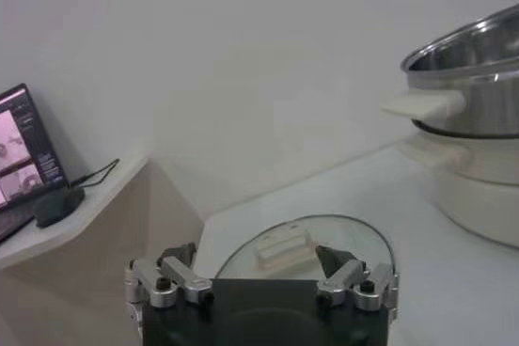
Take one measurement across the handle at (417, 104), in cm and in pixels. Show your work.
Real span ≈ 8.3 cm
Edges: (385, 104), (465, 104)
Span in the image = 465 - 385 = 80 px
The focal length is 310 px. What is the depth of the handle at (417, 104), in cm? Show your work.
Distance = focal length · real span / span in the image = 310 · 8.3 / 80 = 32.2 cm
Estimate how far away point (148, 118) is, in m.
0.70
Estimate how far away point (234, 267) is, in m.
0.53
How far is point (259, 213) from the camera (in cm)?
67.3
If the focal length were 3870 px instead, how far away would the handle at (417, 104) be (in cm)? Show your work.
Distance = focal length · real span / span in the image = 3870 · 8.3 / 80 = 401.5 cm
